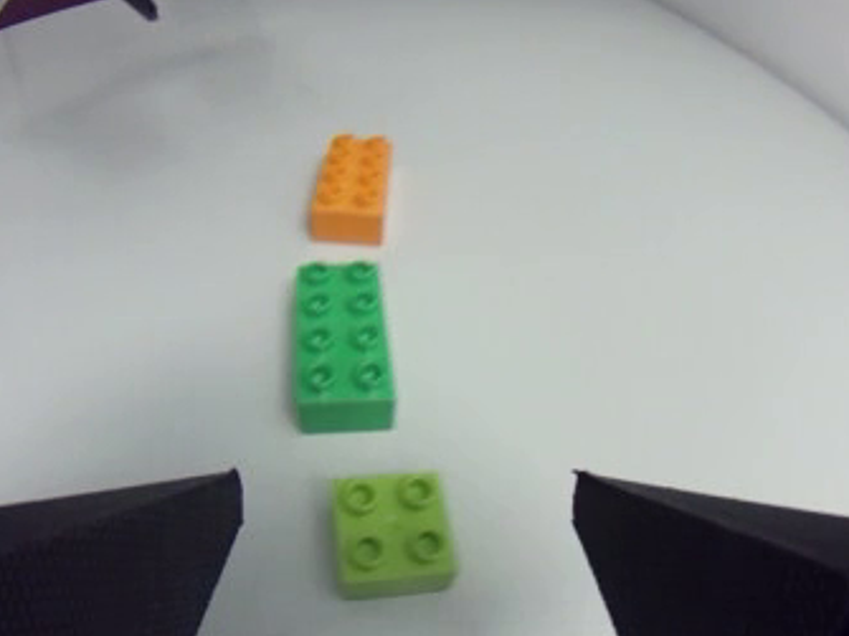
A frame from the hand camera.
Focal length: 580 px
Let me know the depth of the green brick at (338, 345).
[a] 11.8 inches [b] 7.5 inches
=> [b]
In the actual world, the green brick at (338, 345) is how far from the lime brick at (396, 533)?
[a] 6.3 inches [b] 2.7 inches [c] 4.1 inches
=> [b]
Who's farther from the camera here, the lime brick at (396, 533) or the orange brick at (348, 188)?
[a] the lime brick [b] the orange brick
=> [b]
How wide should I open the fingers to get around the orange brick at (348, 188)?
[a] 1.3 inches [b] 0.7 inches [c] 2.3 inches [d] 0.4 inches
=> [a]
